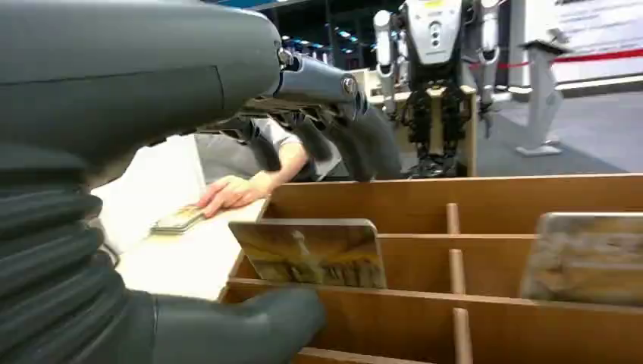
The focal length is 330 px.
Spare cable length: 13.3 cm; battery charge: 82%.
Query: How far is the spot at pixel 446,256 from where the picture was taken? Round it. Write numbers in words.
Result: twelve centimetres
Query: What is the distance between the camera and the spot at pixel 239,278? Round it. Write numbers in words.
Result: thirteen centimetres
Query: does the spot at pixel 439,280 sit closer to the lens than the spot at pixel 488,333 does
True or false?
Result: false
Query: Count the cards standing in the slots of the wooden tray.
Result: There are two cards standing in the tray.
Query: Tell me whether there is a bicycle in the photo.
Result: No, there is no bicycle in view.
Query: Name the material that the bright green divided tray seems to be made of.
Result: The tray is brown, and looks wooden.
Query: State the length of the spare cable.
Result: The spare cable is 13.3 cm long.
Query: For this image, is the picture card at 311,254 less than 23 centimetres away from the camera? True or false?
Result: true
